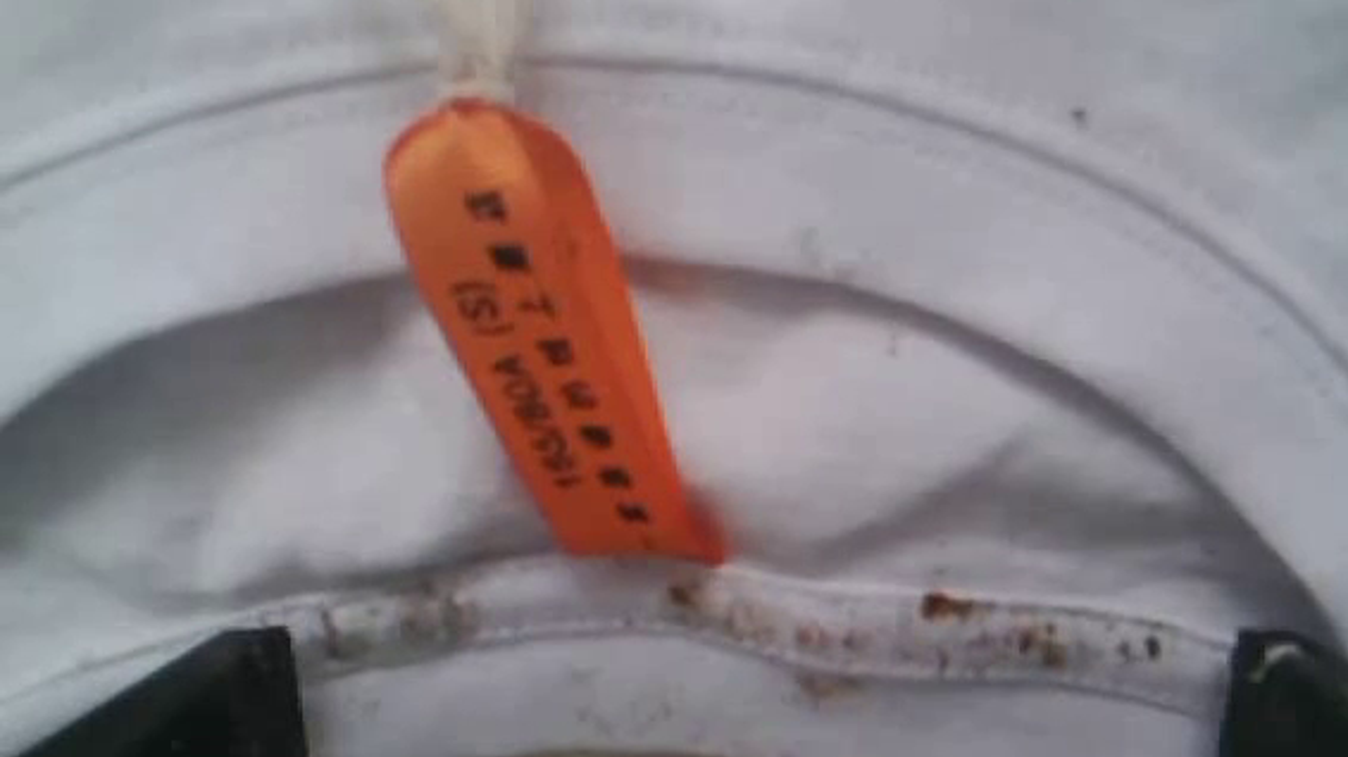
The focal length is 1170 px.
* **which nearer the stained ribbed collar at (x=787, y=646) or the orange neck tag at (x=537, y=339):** The orange neck tag.
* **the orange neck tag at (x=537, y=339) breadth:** 16 millimetres.
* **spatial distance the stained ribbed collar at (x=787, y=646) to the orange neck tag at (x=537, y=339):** 46 millimetres.
